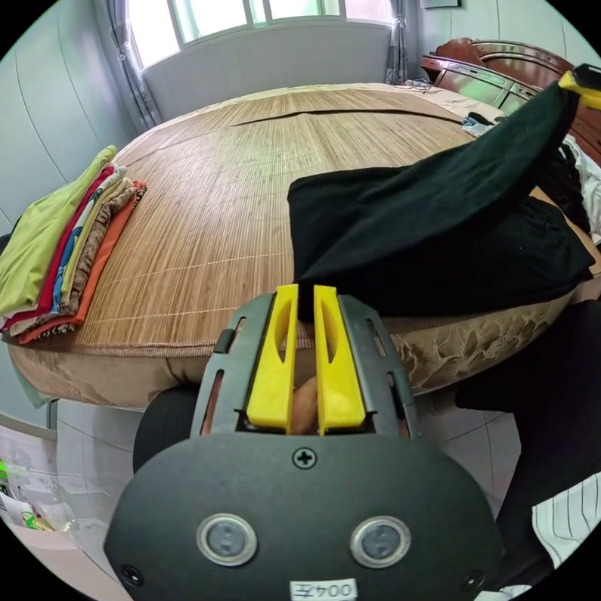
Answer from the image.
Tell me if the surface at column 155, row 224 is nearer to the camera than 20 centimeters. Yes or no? no
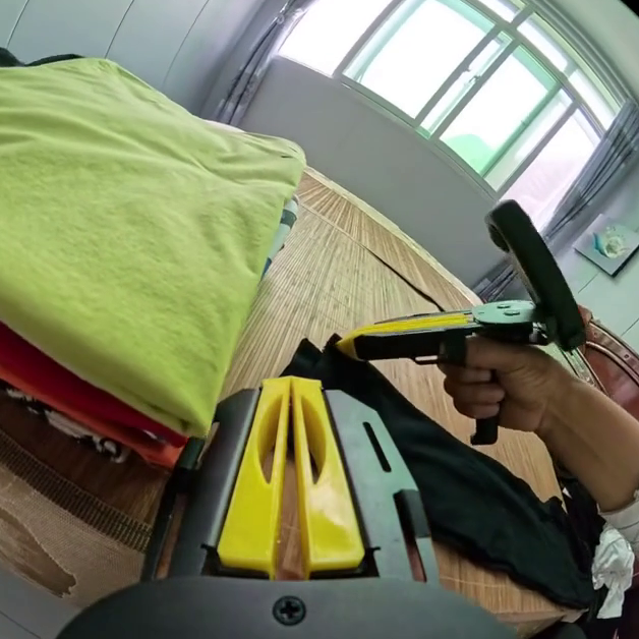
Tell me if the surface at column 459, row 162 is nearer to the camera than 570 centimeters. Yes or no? yes
